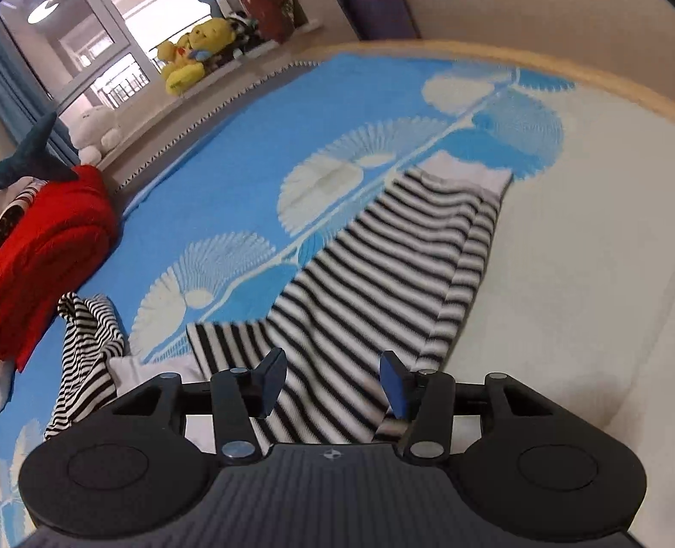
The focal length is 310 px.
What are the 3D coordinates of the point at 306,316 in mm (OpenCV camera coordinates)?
(-28, 38, 285)

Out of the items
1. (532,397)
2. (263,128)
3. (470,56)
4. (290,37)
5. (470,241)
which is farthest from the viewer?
(290,37)

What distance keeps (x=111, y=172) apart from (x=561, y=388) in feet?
4.506

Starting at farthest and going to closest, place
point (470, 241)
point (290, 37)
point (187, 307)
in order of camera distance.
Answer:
1. point (290, 37)
2. point (187, 307)
3. point (470, 241)

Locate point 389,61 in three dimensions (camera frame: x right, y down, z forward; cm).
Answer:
(12.8, -52.0, 65.2)

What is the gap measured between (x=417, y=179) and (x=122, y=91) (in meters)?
2.077

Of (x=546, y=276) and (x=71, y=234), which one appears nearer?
(x=546, y=276)

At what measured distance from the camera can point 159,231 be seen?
0.586 meters

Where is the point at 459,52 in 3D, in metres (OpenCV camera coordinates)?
(0.247, -0.447, 0.496)

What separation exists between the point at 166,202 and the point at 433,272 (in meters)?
0.655

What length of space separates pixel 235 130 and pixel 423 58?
51.2 cm

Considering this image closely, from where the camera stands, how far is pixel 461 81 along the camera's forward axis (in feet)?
1.565

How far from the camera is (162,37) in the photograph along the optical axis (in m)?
1.360

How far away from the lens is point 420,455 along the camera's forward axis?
0.055m

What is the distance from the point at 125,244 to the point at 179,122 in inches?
25.07

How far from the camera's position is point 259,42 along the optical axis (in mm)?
1039

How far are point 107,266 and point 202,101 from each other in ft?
2.470

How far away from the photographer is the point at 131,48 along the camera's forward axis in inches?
50.85

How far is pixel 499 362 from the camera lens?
0.668 ft

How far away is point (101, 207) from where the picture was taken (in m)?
0.649

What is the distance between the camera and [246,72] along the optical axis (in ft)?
3.392

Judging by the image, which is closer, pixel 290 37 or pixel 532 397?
pixel 532 397

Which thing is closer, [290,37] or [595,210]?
[595,210]
